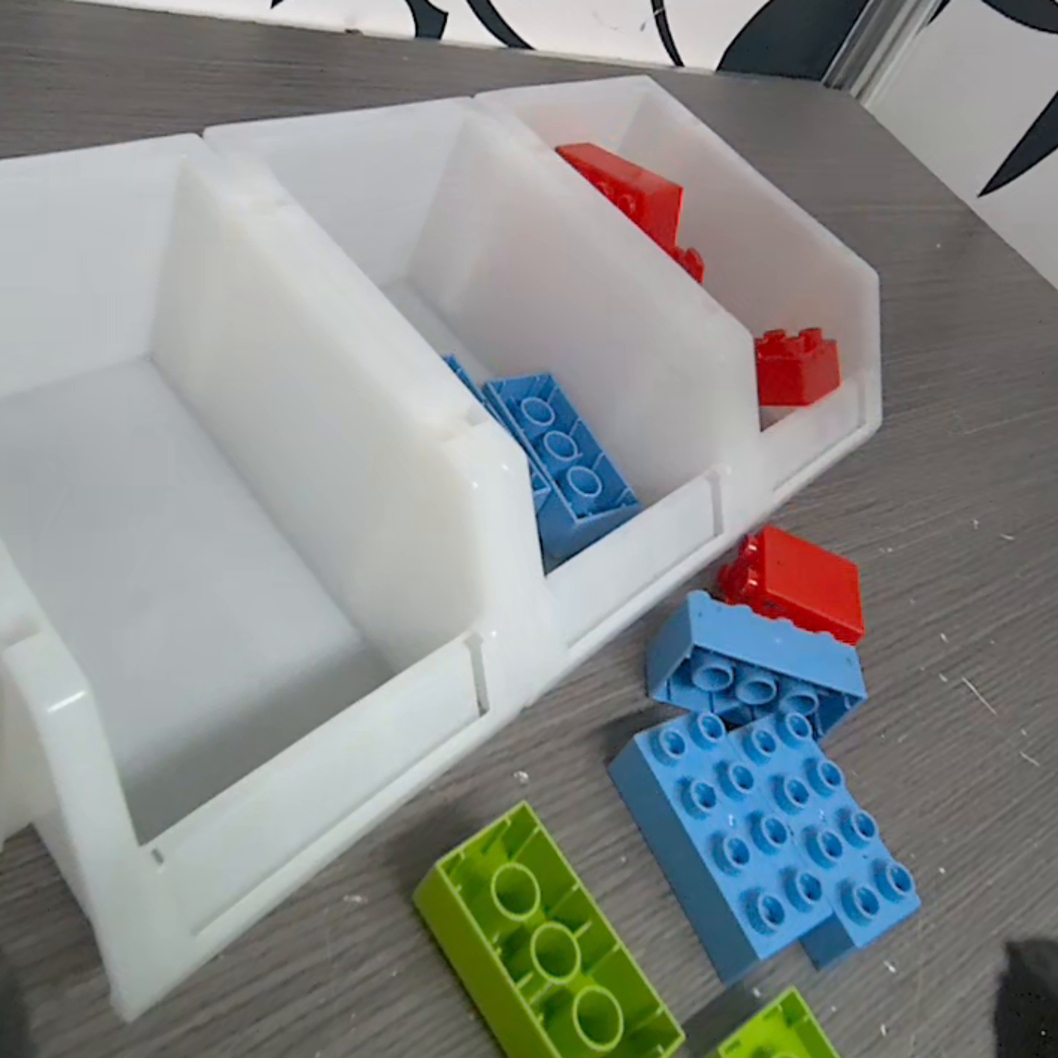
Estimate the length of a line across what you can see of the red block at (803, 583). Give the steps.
True size ≈ 4.9 cm
Edge pixels: (733, 558), (861, 604)
Size in the image = √((861 − 733)² + (604 − 558)²) = 136 px
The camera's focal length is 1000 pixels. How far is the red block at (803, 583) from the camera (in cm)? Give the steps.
Distance = focal length × true size / size in the image = 1000 × 4.9 / 136 = 36.0 cm
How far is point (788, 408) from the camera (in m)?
0.40
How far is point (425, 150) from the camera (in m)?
0.39
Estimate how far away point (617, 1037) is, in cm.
23.2
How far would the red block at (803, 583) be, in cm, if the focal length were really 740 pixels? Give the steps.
Distance = focal length × true size / size in the image = 740 × 4.9 / 136 = 26.7 cm
